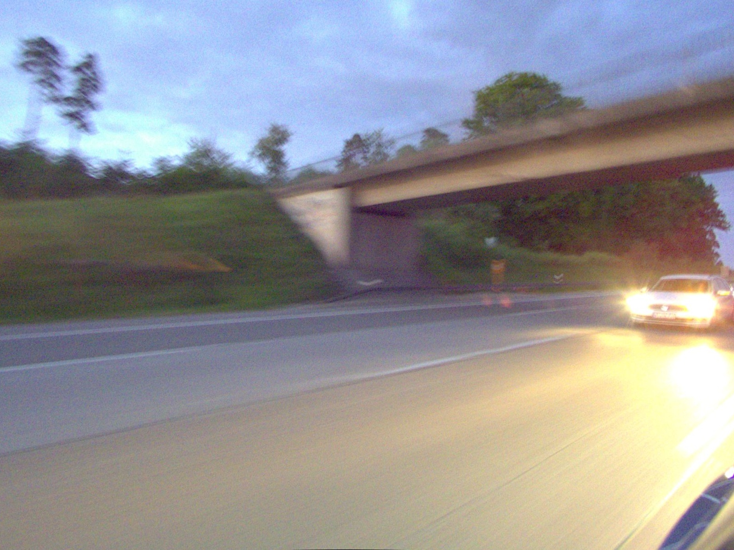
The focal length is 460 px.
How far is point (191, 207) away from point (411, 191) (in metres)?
12.0

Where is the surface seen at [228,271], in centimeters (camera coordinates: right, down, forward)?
(-635, -16, 2069)

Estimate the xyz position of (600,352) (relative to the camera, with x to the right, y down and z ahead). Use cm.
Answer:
(429, 137, 857)

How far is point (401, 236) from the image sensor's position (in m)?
26.7

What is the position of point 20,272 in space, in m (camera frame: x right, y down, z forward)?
(-12.05, -0.11, 15.37)

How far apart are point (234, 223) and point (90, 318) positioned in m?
10.7

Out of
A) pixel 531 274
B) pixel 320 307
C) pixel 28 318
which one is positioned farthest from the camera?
pixel 531 274

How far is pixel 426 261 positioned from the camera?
94.9 feet

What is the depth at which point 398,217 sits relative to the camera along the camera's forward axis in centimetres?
2653

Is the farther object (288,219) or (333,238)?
(288,219)

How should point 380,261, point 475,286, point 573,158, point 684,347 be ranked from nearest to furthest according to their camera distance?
point 684,347 → point 573,158 → point 380,261 → point 475,286

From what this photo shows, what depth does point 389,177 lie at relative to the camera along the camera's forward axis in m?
21.8

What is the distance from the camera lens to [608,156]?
15326 millimetres

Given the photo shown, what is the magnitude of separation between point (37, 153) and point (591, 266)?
60.3 m

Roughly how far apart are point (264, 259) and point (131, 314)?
7602 mm

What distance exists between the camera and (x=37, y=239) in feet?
54.6

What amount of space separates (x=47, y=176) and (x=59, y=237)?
94.3 feet

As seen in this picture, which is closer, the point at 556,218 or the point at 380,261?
the point at 380,261

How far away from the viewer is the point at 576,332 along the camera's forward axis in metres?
11.4

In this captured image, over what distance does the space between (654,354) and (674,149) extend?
857 centimetres

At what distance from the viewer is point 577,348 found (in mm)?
9027

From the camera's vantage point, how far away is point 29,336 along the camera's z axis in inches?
388

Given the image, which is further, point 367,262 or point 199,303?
point 367,262
